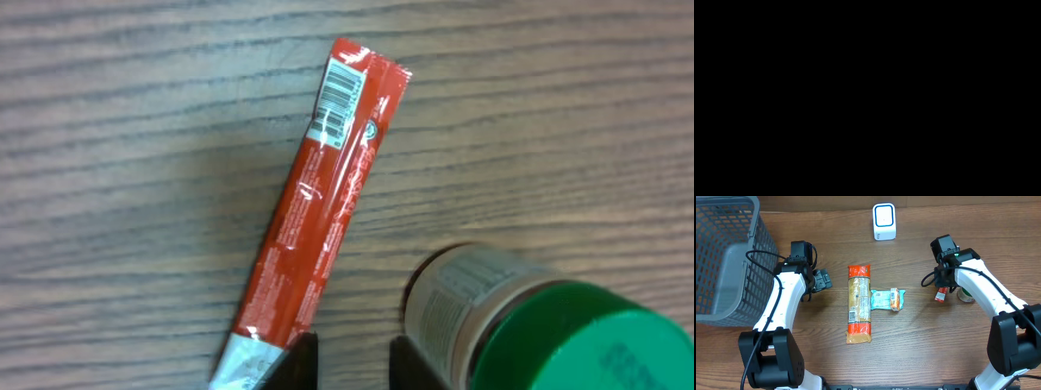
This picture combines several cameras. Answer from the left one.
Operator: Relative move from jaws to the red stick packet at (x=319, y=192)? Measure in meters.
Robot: left by 0.015 m, up by 0.015 m, forward by 0.071 m
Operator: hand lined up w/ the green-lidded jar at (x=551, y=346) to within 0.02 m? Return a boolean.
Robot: false
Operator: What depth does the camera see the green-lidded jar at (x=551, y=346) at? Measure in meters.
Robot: 0.103 m
